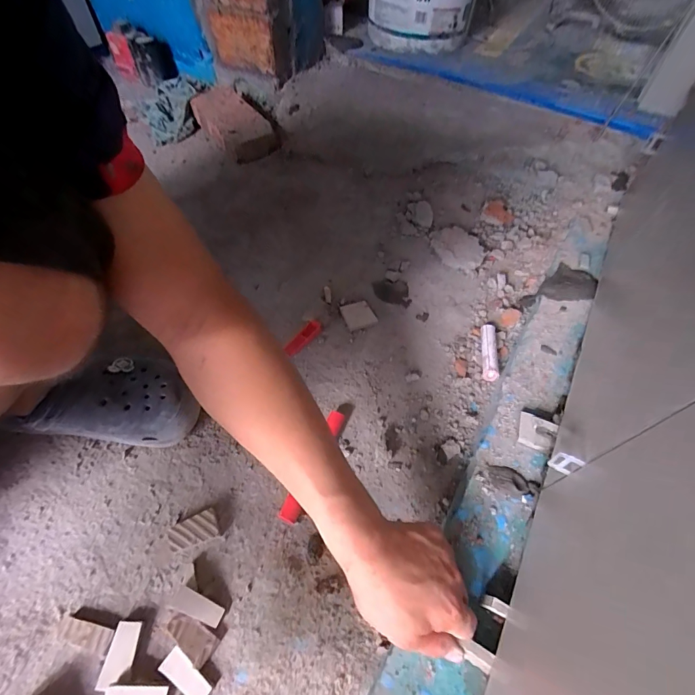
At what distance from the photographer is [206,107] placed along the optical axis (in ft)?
2.730

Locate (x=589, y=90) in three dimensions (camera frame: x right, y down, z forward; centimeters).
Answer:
(58.1, -61.7, 90.5)

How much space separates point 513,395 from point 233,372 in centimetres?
35.9

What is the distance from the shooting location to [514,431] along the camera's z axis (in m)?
0.448

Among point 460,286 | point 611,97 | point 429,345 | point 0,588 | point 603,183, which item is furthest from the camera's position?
point 611,97

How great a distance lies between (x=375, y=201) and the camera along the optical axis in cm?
75.8

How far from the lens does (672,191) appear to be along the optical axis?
626 mm

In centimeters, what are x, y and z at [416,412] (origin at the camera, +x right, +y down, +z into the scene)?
(9.2, 8.7, 50.3)

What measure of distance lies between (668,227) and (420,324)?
1.450 ft

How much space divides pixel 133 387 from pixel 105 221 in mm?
309

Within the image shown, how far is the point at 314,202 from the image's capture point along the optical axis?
0.757m

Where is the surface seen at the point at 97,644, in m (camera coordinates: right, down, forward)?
(-0.231, 0.275, 0.349)

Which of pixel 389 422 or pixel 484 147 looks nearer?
pixel 389 422

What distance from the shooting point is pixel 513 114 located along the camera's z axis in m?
0.861

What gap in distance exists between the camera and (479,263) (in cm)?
63.4

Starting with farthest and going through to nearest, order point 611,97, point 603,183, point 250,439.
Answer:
1. point 611,97
2. point 603,183
3. point 250,439

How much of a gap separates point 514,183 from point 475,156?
0.371 feet

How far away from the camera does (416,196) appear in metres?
0.744

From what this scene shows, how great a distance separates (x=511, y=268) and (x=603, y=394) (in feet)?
0.929

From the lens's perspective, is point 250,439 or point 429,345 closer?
point 250,439

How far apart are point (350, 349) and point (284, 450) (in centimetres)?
26.9

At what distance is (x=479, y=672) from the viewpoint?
1.072ft

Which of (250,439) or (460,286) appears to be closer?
(250,439)
